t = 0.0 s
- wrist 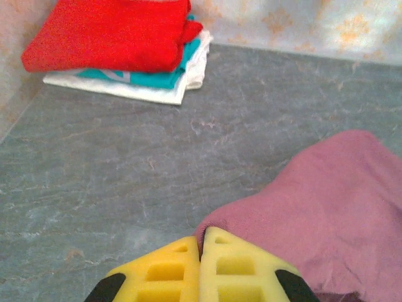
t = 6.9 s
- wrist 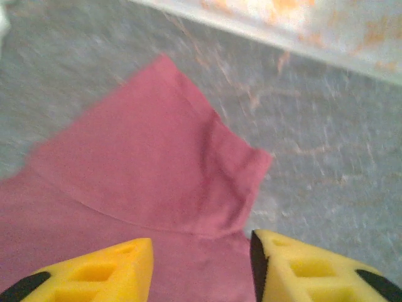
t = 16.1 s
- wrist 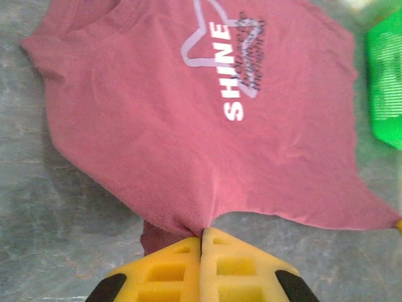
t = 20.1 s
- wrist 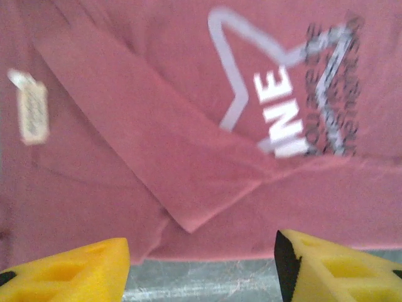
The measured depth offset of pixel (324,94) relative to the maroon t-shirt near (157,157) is 3.2cm.
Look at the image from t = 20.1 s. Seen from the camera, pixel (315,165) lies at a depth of 22.3cm.
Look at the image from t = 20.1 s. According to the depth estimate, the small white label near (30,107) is 17.1cm from the camera.
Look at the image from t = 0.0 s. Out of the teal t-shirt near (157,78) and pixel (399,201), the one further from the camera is the teal t-shirt near (157,78).
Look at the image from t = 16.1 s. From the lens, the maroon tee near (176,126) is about 26.9cm away.
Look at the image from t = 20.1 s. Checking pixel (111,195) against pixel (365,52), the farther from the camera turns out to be pixel (365,52).
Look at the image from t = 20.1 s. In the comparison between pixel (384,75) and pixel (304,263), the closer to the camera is pixel (304,263).
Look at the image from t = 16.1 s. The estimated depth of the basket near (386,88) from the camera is 58.1cm.
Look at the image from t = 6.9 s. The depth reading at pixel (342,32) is 32.4cm.
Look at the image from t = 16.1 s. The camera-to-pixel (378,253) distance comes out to 54.1cm.
